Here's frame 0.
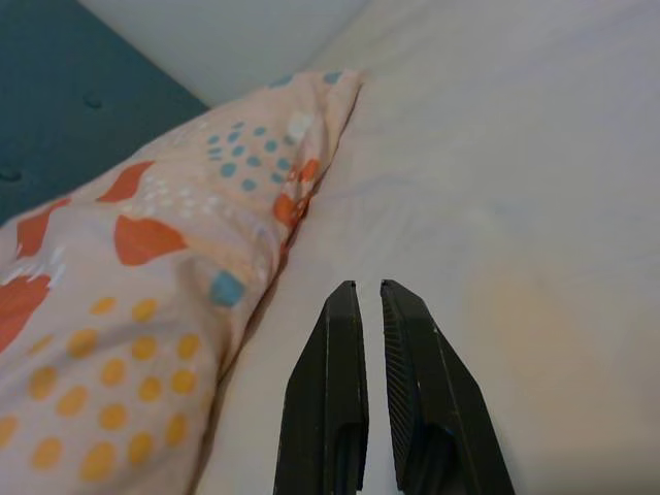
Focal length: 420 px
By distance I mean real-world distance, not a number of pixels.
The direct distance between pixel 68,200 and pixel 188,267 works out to 19.3 cm.
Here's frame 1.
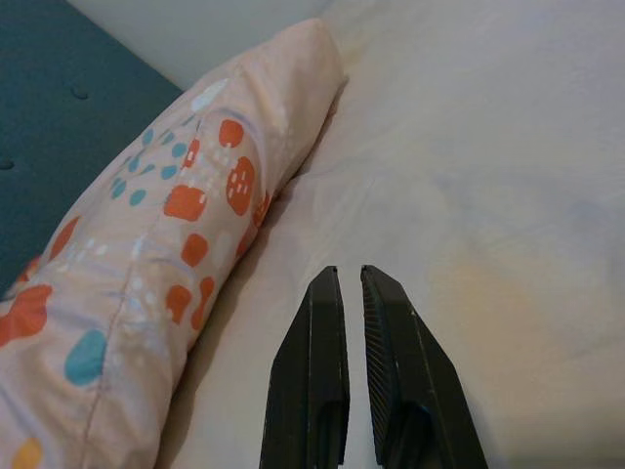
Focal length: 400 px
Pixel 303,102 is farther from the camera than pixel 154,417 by 13.5 cm.
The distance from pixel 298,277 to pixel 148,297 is 9.2 cm.
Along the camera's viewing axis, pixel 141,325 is 23.2 cm out.
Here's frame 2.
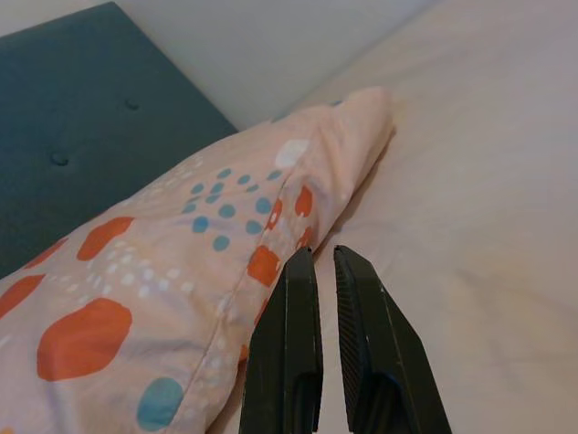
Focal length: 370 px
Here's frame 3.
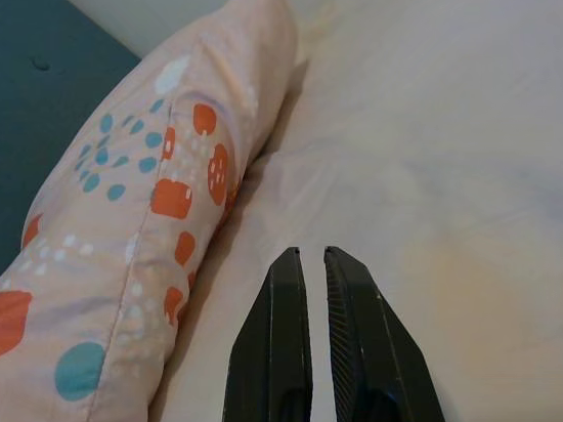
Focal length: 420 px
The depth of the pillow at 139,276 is 24.5 cm.
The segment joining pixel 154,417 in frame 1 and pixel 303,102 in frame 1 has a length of 26.9 cm.
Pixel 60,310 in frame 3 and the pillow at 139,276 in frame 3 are 4.5 cm apart.
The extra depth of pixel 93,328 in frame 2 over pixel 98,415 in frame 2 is 3.2 cm.
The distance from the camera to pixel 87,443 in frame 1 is 19.4 cm.
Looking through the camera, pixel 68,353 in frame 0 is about 23.2 cm away.
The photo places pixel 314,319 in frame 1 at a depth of 8.2 cm.
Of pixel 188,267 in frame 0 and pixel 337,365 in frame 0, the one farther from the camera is pixel 188,267 in frame 0.
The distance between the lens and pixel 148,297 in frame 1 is 24.0 cm.
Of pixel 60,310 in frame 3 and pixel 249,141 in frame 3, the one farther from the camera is pixel 249,141 in frame 3.
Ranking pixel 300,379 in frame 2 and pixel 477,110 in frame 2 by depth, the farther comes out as pixel 477,110 in frame 2.
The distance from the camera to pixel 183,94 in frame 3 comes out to 31.3 cm.
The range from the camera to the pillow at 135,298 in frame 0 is 25.3 cm.
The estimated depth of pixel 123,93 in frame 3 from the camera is 37.2 cm.
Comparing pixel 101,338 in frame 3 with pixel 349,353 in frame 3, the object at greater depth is pixel 101,338 in frame 3.
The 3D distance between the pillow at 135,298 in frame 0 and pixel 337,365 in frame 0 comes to 21.3 cm.
